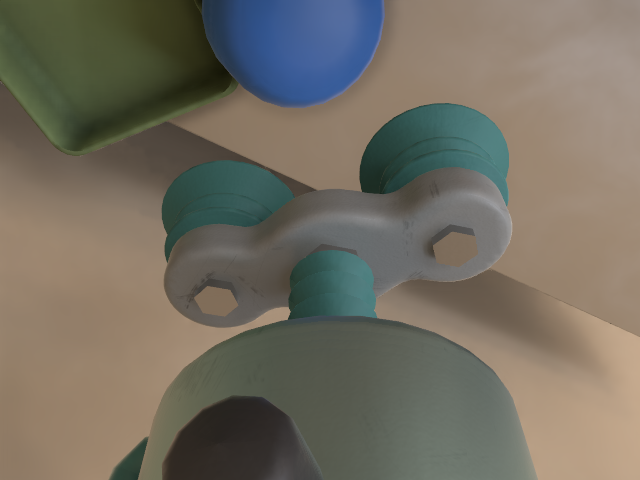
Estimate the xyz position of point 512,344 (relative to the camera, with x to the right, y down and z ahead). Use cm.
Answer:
(14.5, 7.9, 43.7)

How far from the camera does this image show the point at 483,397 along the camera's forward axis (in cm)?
6.7

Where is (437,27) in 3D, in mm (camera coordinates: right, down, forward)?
(49, -88, 240)

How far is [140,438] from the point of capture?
240 mm

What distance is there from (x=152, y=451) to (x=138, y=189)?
0.300m

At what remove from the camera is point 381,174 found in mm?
125

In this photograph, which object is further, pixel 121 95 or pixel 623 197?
pixel 623 197

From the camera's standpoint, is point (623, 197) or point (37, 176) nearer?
point (623, 197)

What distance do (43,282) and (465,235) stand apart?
227 millimetres

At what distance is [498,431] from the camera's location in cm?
6.4

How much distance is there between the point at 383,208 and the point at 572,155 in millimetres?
204

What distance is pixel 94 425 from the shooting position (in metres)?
0.235

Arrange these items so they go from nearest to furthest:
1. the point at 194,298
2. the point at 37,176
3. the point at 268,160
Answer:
1. the point at 194,298
2. the point at 268,160
3. the point at 37,176

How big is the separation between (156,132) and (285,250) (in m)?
0.318

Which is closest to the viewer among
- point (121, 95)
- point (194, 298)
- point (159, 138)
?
point (194, 298)

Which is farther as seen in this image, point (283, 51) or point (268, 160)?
point (268, 160)

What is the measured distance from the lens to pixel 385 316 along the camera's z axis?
38.3cm

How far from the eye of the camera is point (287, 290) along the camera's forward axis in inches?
4.63

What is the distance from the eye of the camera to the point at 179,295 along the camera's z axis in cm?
11.8

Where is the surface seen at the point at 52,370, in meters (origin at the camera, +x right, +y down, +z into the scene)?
(-0.112, 0.054, 0.242)

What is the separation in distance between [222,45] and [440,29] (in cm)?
9.5

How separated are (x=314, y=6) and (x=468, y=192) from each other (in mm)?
118

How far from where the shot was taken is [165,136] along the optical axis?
15.87 inches
